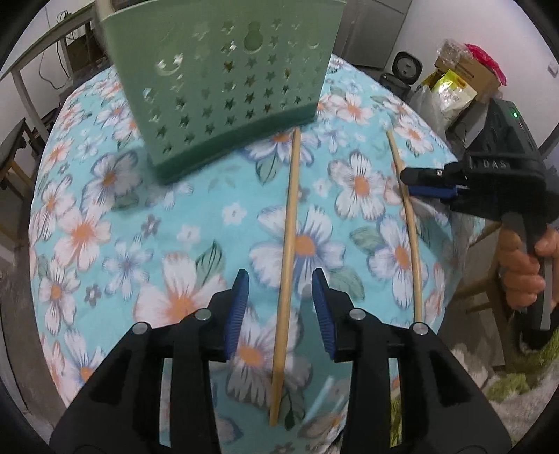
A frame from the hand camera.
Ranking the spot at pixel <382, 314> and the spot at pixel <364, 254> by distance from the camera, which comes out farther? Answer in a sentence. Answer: That would be the spot at pixel <364, 254>.
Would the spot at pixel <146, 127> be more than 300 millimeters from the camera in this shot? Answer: No.
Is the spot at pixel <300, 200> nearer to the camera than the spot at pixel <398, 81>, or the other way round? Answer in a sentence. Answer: That would be the spot at pixel <300, 200>.
